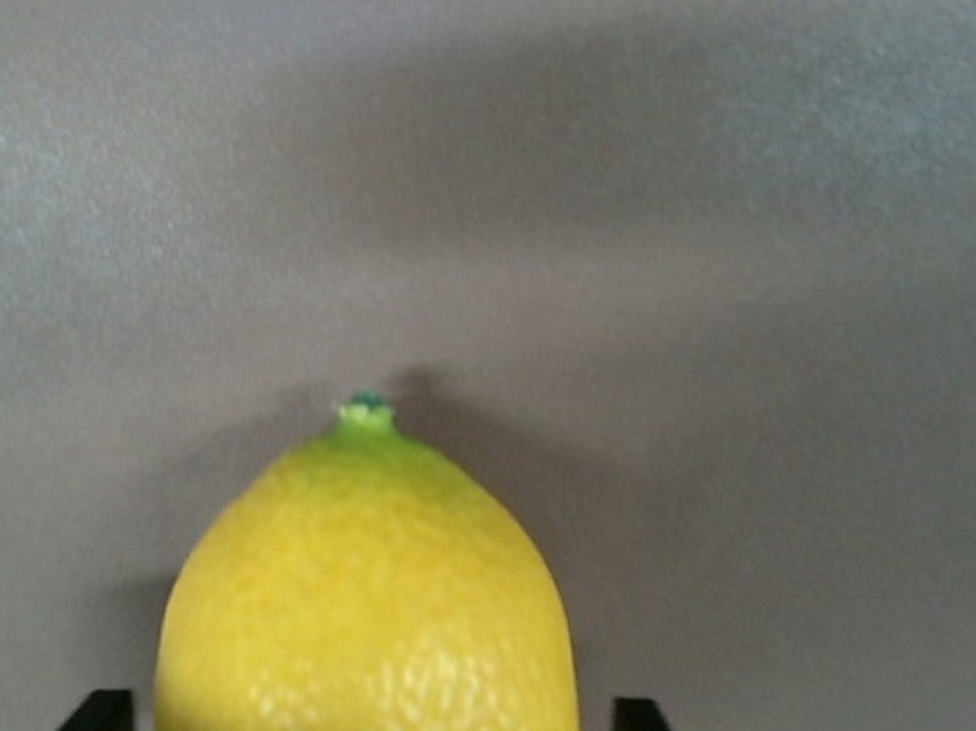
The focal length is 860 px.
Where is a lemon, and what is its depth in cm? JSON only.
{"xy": [369, 694], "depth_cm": 10.6}
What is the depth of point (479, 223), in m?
0.141
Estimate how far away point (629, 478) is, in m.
0.153
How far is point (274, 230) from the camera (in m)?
0.141
